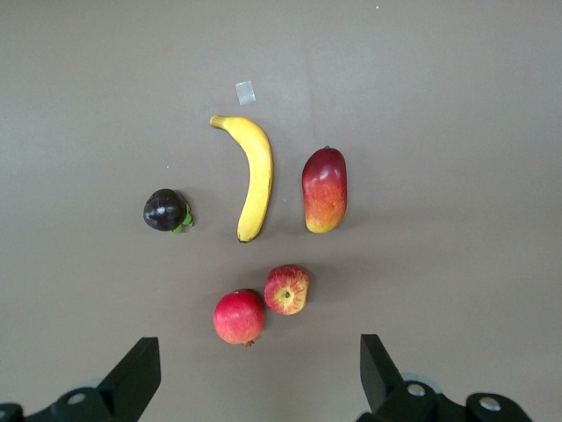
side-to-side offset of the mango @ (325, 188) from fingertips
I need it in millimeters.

From here, 66mm right.

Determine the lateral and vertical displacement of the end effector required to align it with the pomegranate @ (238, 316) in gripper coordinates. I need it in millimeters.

The gripper should go 56mm left and 114mm down.

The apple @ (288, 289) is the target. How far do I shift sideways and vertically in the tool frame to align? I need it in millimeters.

It's 16mm right and 72mm down.

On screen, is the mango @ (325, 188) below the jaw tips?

No.

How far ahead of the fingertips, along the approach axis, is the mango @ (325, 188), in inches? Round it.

12in ahead.

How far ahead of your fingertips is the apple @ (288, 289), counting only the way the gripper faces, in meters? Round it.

Roughly 0.31m ahead of the tips.

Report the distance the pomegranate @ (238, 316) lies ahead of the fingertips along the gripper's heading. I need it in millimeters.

Around 320mm to go.

